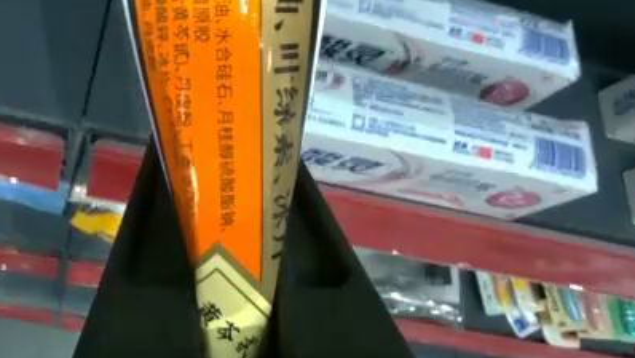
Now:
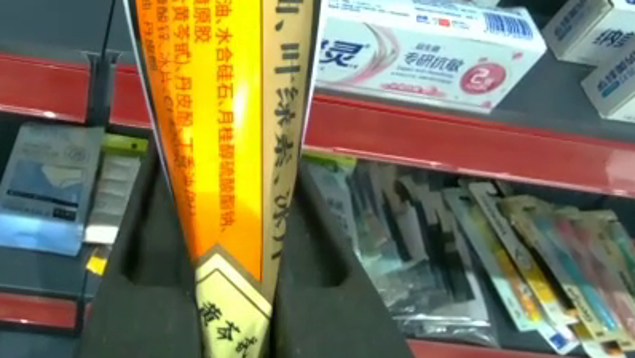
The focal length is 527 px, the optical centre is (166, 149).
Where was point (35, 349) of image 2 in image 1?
hidden
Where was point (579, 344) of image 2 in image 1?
[540, 328]
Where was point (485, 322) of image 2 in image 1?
[456, 306]
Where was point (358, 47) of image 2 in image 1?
[378, 164]
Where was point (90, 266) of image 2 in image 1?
[74, 222]
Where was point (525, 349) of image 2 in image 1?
[488, 331]
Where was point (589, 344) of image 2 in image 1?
[549, 329]
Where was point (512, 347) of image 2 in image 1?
[477, 329]
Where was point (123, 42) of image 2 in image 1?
[107, 115]
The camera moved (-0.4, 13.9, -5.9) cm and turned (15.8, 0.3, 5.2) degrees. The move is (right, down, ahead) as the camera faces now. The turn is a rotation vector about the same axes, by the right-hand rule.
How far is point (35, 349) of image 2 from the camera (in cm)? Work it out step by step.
Match in image 1: hidden, so can't triangulate
Depth: about 101.8 cm
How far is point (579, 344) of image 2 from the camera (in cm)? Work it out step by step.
Match in image 1: (540, 328)
Lens distortion: small
Corrected for the turn = (540, 328) rotated by (-15.8, -0.3, -5.2) degrees = (611, 468)
Disparity in y = 468 - 344 = 124 px
Pixels from centre = 468 - 149 = 319 px
Depth = (focal length * move down - pixels from centre * move ahead) / disparity = (527 * 13.9 - 319 * (-5.9)) / 124 = (7325.3 - (-1882.1)) / 124 = 9207.4 / 124 = 74.3 cm
